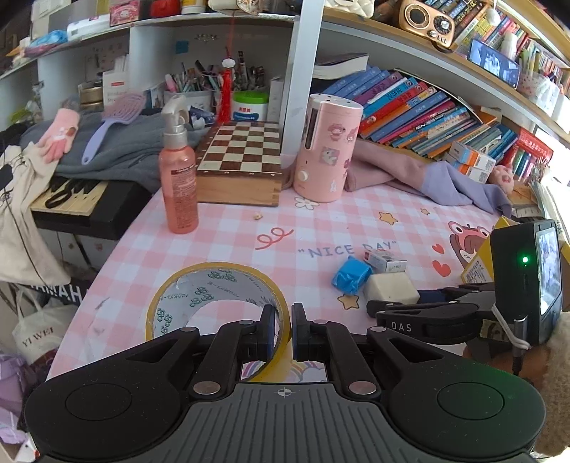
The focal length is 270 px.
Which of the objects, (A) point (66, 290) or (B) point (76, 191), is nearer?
(B) point (76, 191)

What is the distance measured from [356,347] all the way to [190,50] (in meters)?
0.892

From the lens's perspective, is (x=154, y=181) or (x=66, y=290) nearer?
(x=154, y=181)

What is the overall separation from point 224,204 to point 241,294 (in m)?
0.250

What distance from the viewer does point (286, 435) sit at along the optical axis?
0.045 meters

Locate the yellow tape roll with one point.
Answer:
(214, 303)

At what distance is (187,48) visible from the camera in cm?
61.3

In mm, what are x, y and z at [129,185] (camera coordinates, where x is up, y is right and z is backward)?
(95, -247, -359)

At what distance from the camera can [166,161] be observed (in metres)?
0.262

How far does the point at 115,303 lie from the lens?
23.8 cm

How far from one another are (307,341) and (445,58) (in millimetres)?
664

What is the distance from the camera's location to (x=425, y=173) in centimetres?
48.6

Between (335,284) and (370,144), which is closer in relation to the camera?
(335,284)

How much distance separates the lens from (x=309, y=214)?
1.305 feet

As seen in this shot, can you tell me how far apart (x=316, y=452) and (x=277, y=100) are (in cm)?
62.0

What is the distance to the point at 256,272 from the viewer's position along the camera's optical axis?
150 mm

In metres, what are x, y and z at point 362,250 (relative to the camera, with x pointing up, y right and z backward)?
(-0.007, 0.104, -0.355)

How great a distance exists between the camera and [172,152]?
25.9 centimetres
